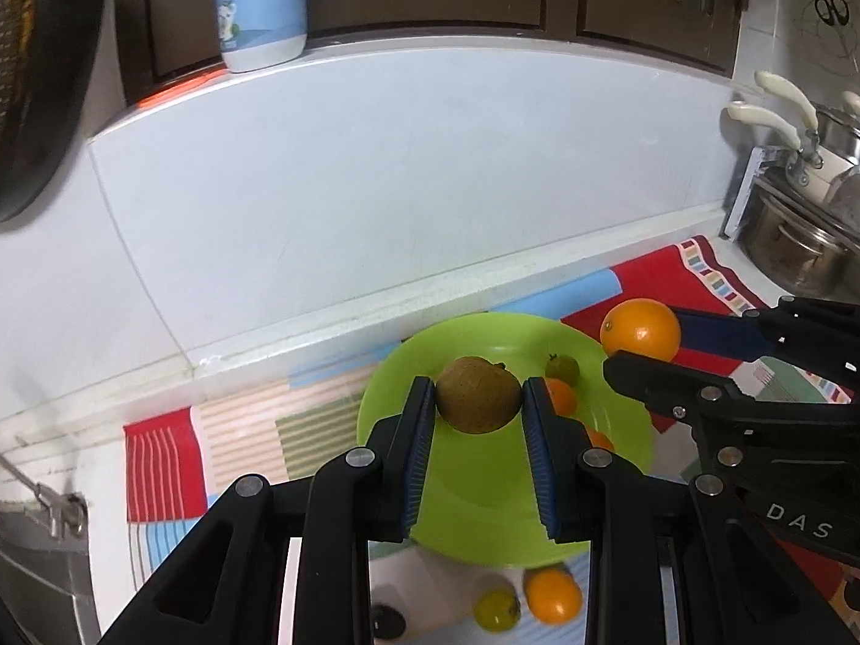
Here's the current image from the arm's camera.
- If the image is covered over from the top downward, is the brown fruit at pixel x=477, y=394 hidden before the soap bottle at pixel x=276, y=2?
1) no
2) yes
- 1
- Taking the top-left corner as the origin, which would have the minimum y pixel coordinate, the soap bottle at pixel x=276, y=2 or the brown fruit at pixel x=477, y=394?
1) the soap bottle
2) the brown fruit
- 1
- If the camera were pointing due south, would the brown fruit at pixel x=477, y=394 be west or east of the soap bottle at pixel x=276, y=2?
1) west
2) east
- 1
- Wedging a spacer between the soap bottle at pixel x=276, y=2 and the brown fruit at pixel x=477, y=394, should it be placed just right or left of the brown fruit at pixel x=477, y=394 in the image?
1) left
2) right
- 1
